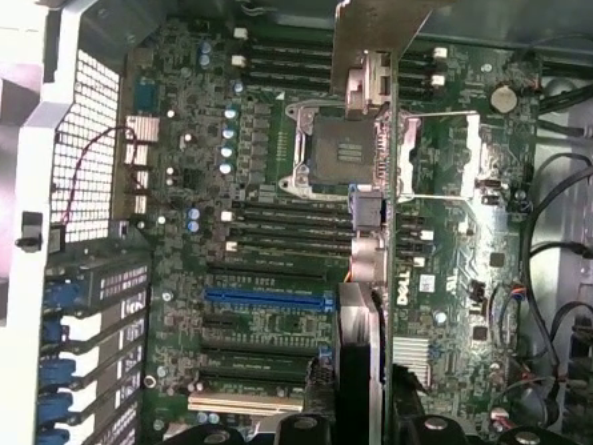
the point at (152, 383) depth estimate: 41.0 cm
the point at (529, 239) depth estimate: 38.8 cm
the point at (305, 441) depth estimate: 9.8 cm
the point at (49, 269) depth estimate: 27.1 cm
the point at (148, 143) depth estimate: 37.6 cm
